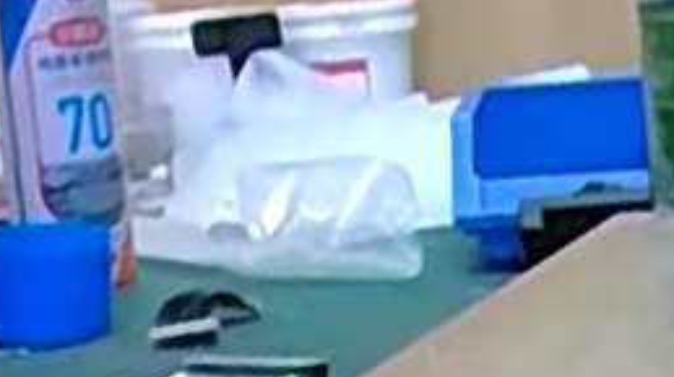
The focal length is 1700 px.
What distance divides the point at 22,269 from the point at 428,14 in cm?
61.0

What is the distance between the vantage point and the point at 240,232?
3.256 feet

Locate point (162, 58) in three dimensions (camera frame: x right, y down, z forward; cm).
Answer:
(-14.6, -10.9, 142.6)

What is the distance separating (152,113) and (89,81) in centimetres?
54.5

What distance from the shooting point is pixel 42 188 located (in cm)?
88.6

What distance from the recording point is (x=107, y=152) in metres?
0.903

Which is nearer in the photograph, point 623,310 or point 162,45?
point 623,310

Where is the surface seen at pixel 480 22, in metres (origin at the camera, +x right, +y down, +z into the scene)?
(0.112, -0.131, 1.354)

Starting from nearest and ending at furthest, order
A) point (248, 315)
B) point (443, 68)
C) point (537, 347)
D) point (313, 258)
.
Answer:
point (537, 347)
point (248, 315)
point (313, 258)
point (443, 68)

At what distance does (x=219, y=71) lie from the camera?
1421 millimetres

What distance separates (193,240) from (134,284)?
0.099 m

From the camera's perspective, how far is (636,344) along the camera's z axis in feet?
1.289

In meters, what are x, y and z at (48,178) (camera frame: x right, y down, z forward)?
(-0.150, -0.005, 0.880)

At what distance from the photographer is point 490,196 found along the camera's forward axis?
2.903 ft

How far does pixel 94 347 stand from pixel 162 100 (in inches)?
26.21

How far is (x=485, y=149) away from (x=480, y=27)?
42.2 cm

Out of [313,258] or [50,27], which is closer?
[50,27]

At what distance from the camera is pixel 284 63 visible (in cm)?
138.9

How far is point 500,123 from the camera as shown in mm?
973

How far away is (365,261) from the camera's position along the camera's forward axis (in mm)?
980

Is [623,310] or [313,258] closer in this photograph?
[623,310]

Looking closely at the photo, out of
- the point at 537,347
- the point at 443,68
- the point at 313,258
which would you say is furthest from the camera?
the point at 443,68
